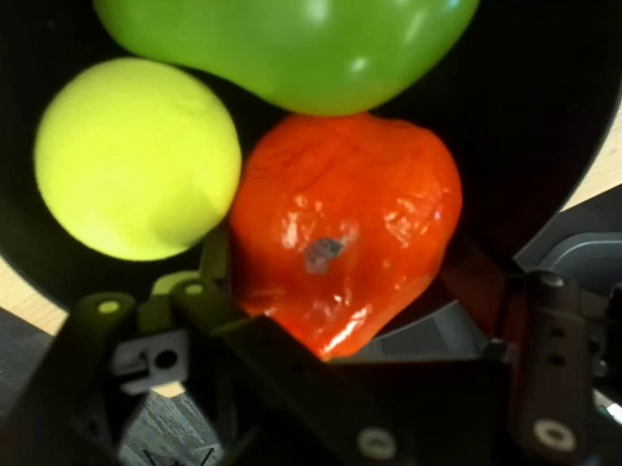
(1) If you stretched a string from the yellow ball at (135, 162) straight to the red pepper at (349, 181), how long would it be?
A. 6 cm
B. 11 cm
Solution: A. 6 cm
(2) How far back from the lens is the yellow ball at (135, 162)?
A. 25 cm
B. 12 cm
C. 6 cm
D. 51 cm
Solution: B. 12 cm
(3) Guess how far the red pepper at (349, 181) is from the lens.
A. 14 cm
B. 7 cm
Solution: A. 14 cm
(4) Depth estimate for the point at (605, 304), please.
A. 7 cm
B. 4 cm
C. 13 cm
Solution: C. 13 cm
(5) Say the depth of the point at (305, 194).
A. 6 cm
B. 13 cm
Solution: B. 13 cm
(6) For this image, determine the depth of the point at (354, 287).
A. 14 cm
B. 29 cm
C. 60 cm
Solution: A. 14 cm
